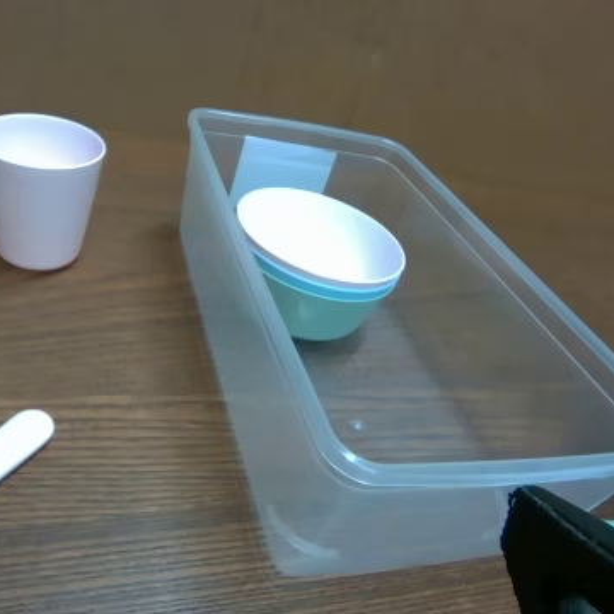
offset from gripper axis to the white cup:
13.3 cm left / 0.4 cm up
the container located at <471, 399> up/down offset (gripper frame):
14.1 cm down
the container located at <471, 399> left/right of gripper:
right
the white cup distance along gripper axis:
30.9 cm
